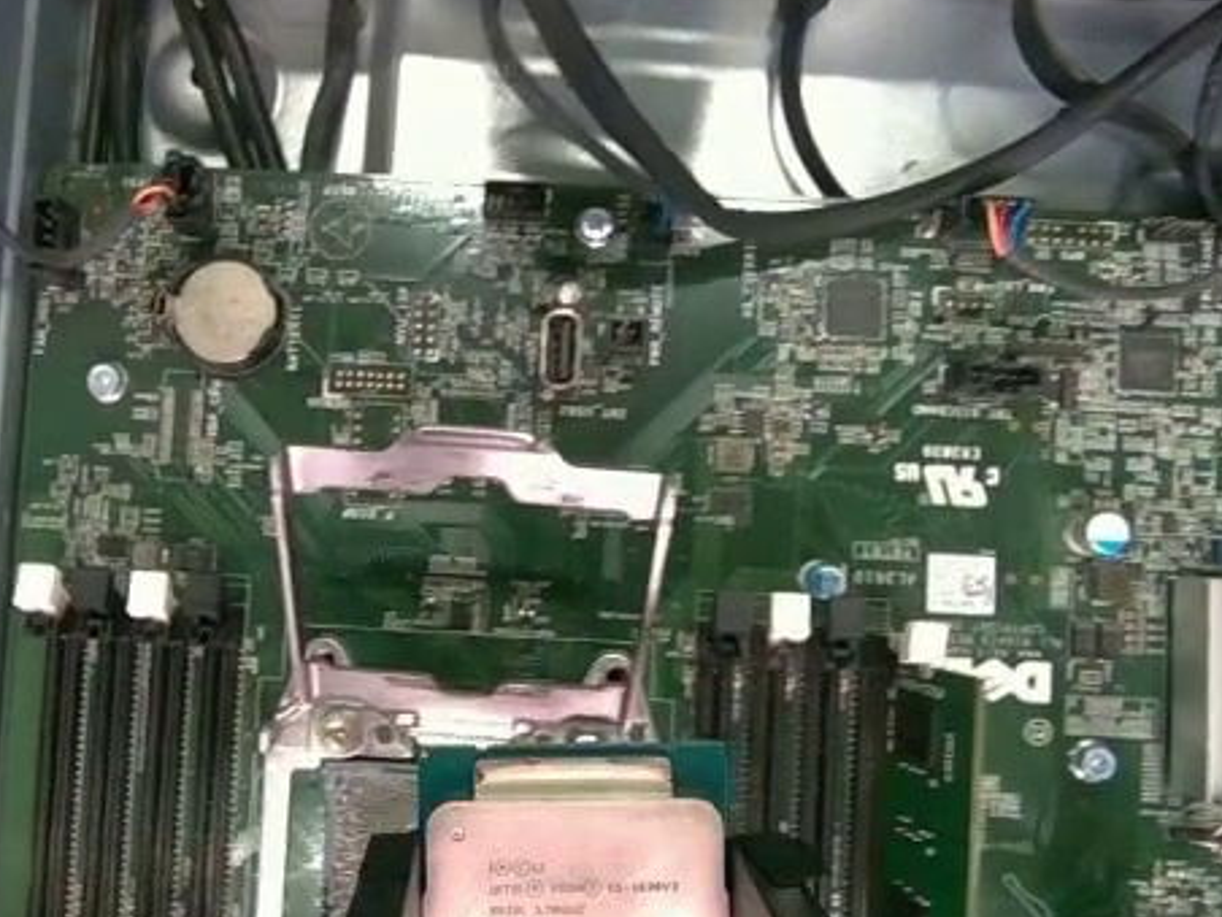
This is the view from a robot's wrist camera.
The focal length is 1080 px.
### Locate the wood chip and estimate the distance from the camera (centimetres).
I can't see the wood chip here.

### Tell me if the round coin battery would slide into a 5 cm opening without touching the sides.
yep

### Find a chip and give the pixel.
(585,915)

